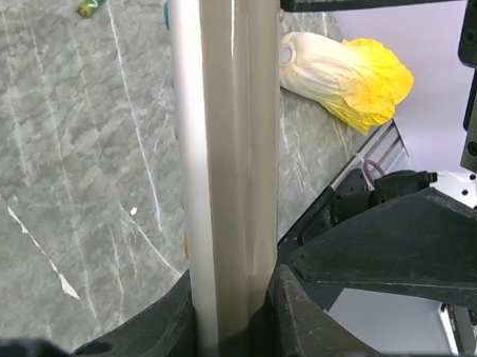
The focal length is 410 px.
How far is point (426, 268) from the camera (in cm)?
14.0
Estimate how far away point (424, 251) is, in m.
0.146
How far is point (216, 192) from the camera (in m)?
0.087
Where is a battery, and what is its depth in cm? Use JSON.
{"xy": [86, 8], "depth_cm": 36.1}
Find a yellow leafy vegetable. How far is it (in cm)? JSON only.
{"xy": [355, 78], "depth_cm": 54.9}
